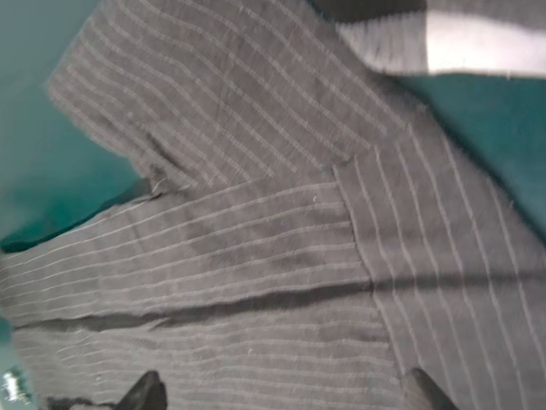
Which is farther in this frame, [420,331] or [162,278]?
[162,278]

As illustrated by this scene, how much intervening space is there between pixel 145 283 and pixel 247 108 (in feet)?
0.595

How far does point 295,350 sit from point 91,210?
21.9 centimetres

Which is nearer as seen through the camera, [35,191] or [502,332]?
[502,332]

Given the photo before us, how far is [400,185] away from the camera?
0.595 feet

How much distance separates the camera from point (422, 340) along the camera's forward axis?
0.199 metres

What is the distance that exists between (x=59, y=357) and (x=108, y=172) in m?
0.286

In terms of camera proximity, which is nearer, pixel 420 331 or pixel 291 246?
pixel 420 331

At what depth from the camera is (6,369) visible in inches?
22.43

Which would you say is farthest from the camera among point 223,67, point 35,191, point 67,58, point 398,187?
point 35,191

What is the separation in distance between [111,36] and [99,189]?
5.65 inches

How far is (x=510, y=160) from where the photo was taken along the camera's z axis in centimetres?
15.7

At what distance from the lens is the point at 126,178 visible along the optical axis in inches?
11.45

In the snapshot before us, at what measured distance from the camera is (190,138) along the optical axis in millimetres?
230

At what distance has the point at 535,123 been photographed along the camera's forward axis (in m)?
0.148

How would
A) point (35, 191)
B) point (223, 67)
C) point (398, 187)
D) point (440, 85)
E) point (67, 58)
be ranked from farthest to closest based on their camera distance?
1. point (35, 191)
2. point (67, 58)
3. point (223, 67)
4. point (398, 187)
5. point (440, 85)

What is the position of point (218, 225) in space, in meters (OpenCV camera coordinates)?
(-0.039, 0.013, 0.252)

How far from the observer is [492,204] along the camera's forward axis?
0.164 metres

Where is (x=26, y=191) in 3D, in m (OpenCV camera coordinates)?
(-0.267, -0.014, 0.378)

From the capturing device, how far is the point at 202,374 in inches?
12.04

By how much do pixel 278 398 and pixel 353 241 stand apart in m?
0.140

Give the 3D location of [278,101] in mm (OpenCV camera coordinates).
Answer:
(3, -56, 200)

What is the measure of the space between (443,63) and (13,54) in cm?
37.0
